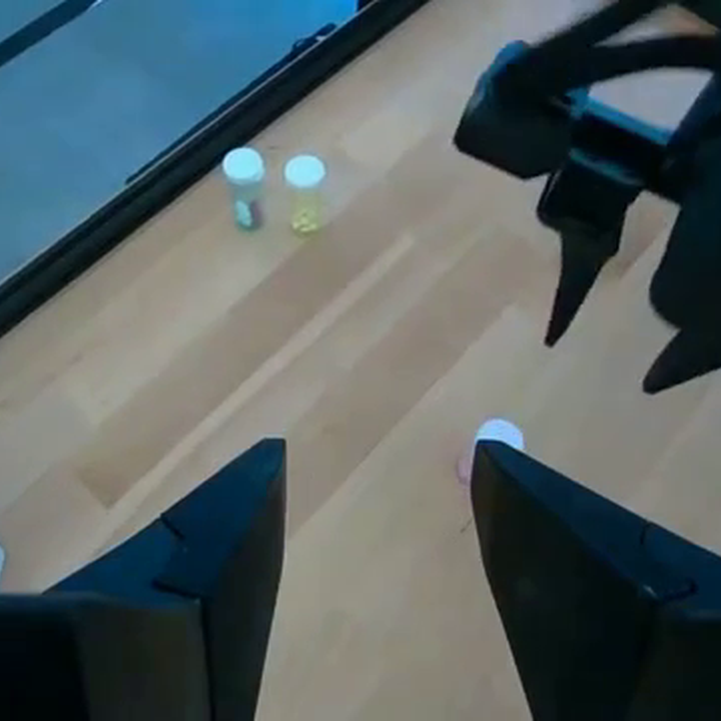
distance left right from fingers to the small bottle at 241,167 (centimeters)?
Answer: Left by 6.4 centimetres.
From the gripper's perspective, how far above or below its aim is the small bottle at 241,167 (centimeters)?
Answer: Up by 3.3 centimetres.
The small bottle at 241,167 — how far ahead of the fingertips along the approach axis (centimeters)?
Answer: 35.5 centimetres.
